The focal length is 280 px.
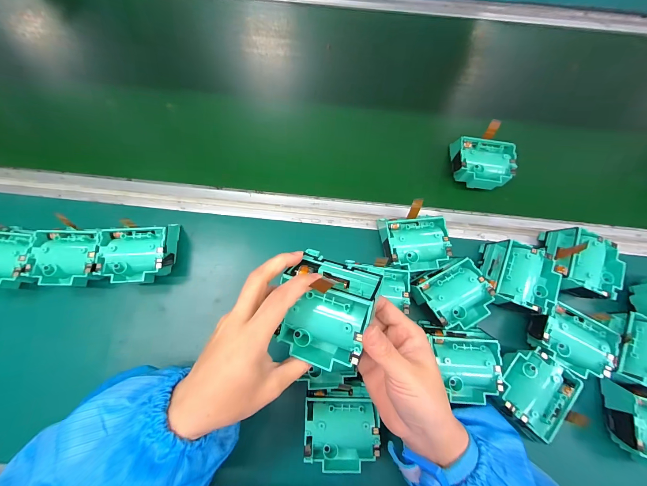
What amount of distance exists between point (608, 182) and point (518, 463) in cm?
66.1

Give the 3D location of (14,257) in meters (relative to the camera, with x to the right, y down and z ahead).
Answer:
(-0.353, 0.016, 0.319)

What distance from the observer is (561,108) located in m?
0.679

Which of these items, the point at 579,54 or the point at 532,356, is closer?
the point at 532,356

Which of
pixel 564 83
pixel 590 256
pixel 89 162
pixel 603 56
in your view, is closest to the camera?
pixel 590 256

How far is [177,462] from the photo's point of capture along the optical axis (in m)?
0.193

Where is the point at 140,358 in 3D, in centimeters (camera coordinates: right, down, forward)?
(-22.2, 14.1, 33.8)

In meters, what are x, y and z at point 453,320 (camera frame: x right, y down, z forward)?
(0.143, 0.085, 0.307)

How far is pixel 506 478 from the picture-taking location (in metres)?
0.220

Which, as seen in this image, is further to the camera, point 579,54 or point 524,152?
point 524,152

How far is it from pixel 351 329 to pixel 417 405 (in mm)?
70

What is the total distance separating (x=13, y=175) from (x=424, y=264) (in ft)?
1.916

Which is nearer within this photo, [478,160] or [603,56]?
[478,160]

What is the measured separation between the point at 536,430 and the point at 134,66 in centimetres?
110.4

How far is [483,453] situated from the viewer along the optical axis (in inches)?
8.88

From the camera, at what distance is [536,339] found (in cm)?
30.9

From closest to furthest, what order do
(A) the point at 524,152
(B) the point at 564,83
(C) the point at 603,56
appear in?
(C) the point at 603,56, (B) the point at 564,83, (A) the point at 524,152

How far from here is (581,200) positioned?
659mm

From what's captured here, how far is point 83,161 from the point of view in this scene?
105.6cm

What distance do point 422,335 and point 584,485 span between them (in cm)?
129.8

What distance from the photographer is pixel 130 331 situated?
34.1 centimetres

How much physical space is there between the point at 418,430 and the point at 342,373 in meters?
0.108

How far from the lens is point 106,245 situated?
0.327 metres
